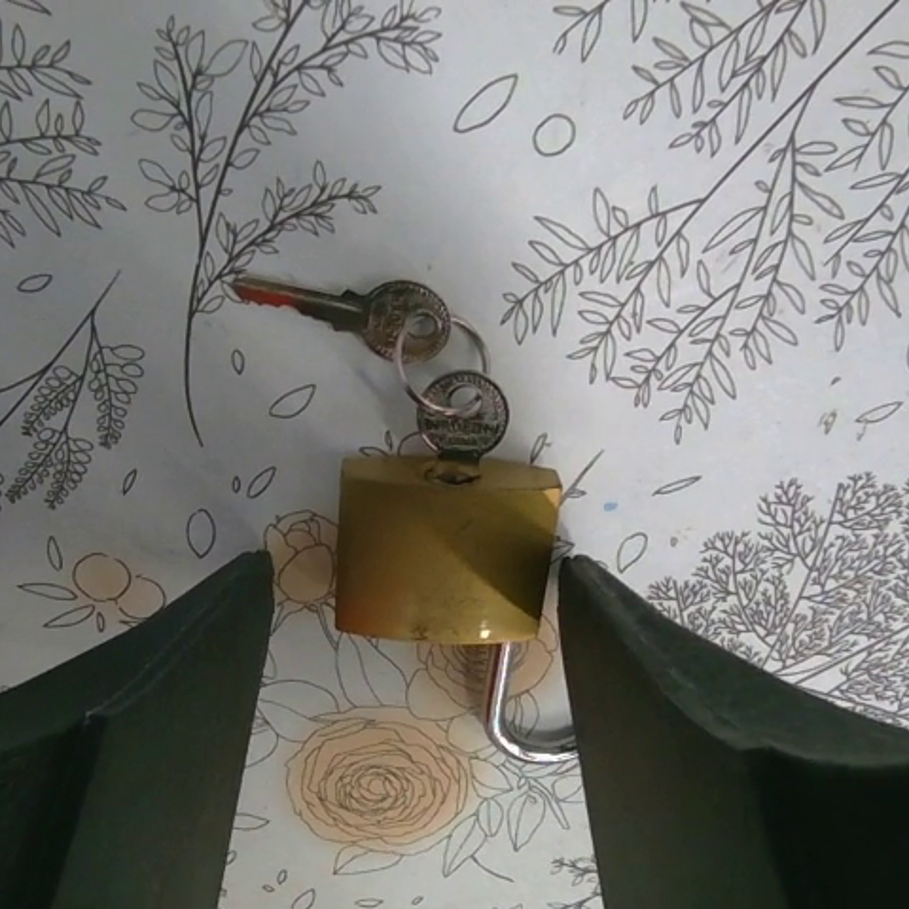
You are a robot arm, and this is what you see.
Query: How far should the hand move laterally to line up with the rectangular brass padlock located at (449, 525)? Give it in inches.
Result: 0.2 to the right
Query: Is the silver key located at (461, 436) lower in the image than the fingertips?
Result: no
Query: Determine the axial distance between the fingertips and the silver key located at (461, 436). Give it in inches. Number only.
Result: 0.5
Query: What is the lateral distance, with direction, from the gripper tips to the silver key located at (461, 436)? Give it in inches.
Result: 0.3 to the right
